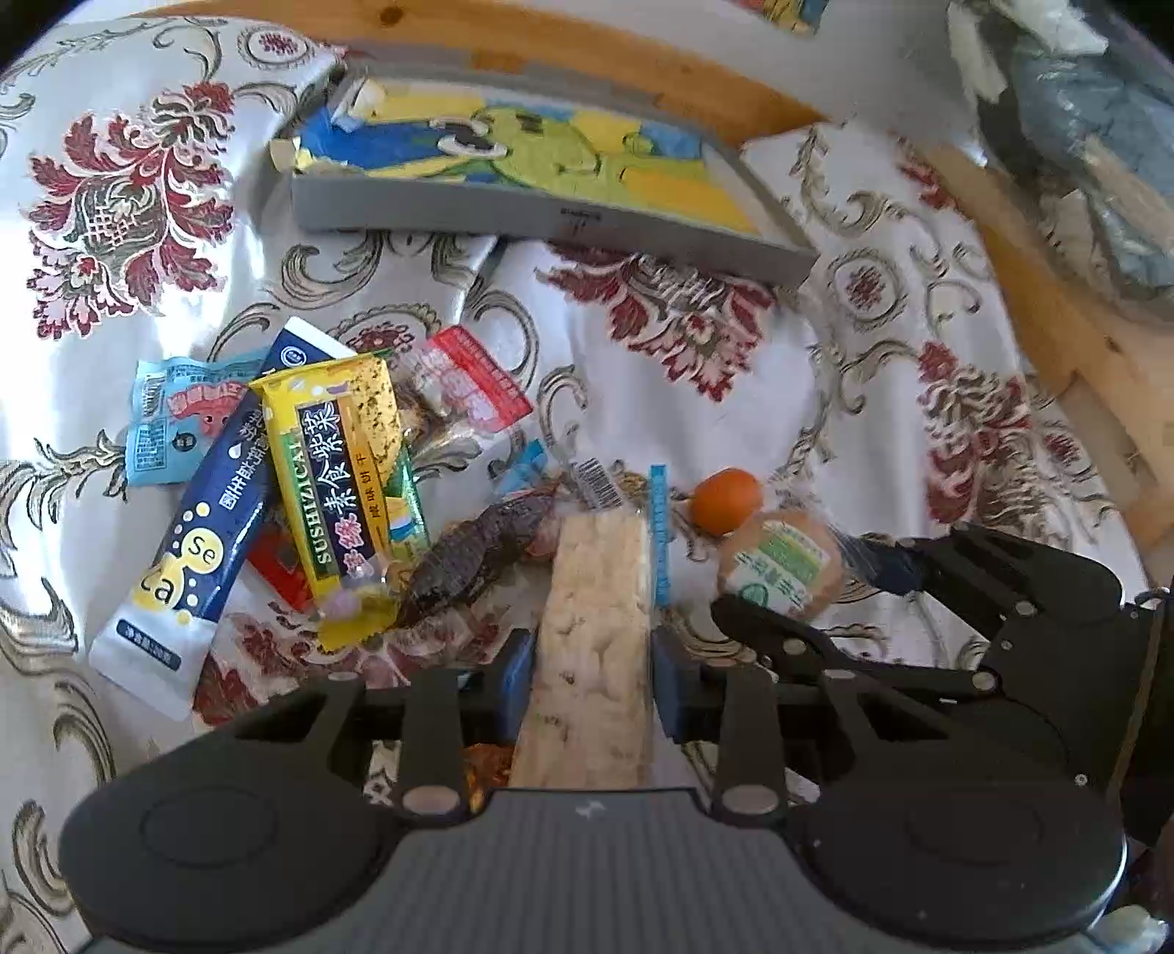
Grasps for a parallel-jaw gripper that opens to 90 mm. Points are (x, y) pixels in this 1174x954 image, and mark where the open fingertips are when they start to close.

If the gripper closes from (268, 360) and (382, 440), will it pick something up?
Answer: No

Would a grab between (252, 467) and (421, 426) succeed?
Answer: Yes

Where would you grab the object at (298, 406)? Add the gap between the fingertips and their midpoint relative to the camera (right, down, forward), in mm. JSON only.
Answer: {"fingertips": [[247, 467], [425, 421]], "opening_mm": 76, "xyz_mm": [-100, -26, 196]}

